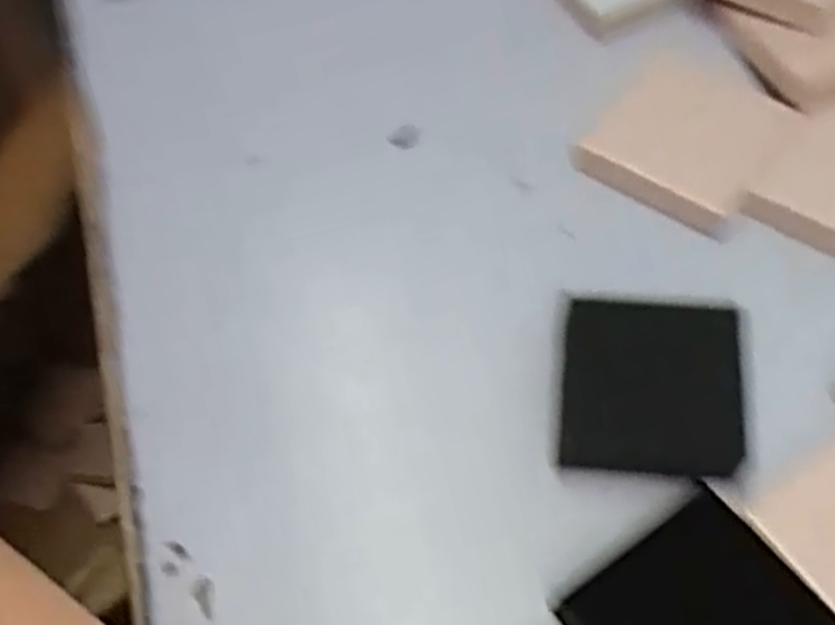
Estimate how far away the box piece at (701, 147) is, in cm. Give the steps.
Endpoints: (599, 114), (747, 193)
Actual size ≈ 7.7 cm
Size in pixels = √((747 - 599)² + (193 - 114)²) = 168 px
Focal length ≈ 1000 px
Depth = focal length · actual size / size in pixels = 1000 · 7.7 / 168 = 45.8 cm
